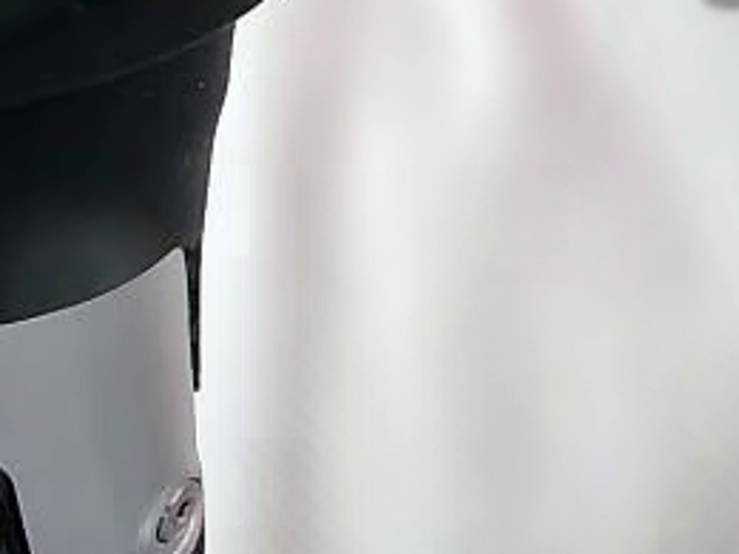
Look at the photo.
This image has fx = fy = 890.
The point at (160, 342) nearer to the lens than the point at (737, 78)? yes
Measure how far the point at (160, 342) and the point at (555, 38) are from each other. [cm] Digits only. 13.2
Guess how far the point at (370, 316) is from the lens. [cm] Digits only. 19.9
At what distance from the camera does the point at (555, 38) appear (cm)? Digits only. 18.3
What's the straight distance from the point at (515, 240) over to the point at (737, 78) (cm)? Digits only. 5.7
